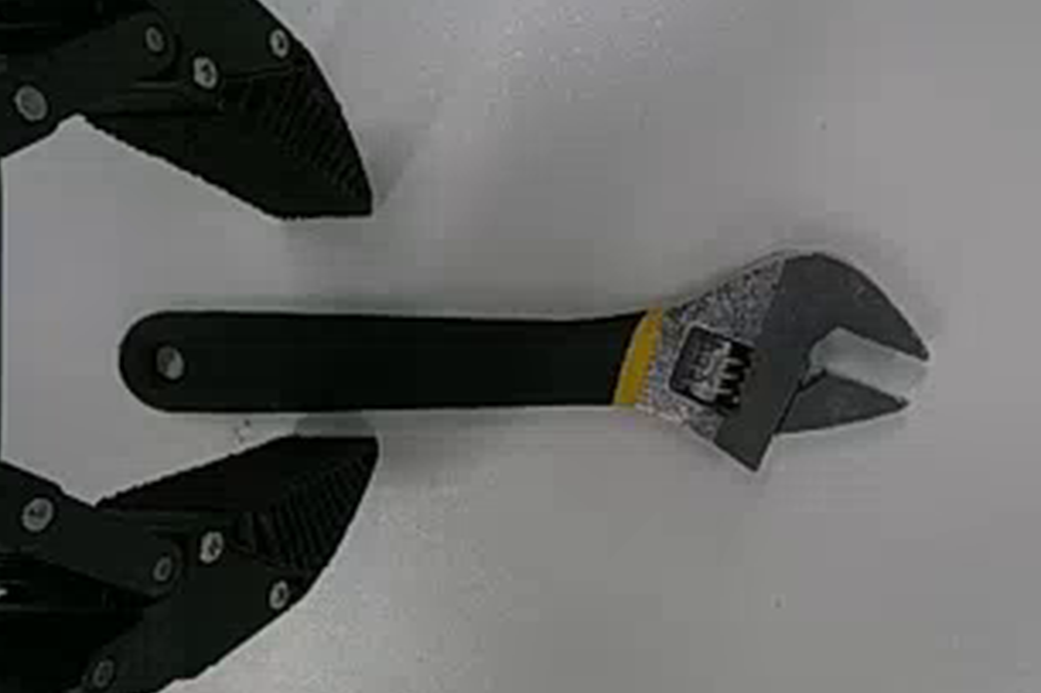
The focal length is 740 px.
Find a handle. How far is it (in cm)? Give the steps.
Position in the image: (206, 363)
Opposite edges: (121, 361), (646, 361)
Size in pixels = 646 - 121 = 525 px
Real size: about 12.9 cm
Depth = focal length * real size / size in pixels = 740 * 12.9 / 525 = 18.2 cm
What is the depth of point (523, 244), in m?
0.18
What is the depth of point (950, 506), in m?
0.17
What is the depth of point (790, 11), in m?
0.17
